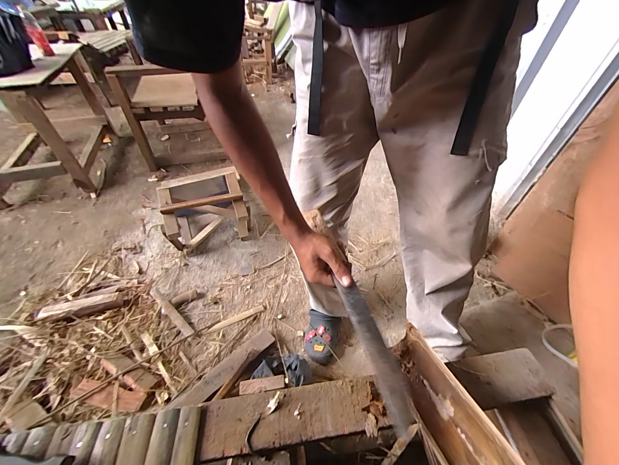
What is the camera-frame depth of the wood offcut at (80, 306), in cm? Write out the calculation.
Edges: (36, 317), (124, 297)
True size across the view ~ 32.0 cm
Size in the image = sqrt((124 - 36)**2 + (317 - 297)**2) = 90 px
Focal length ~ 260 px
Depth = focal length * true size / size in the image = 260 * 32.0 / 90 = 92.4 cm
